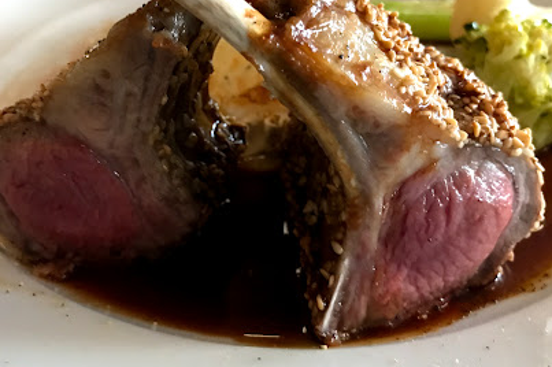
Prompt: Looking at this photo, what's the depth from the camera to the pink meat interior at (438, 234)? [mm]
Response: Somewhere near 254 mm.

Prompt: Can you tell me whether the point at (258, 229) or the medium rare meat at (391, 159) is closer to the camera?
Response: Should be the medium rare meat at (391, 159).

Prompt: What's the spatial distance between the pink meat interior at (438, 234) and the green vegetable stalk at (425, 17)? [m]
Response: Looks like 0.130 m.

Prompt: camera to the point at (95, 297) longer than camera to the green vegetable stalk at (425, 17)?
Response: Nope

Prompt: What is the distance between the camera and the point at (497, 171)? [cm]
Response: It's about 25.2 cm away.

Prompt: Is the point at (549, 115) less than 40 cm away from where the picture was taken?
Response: Yep

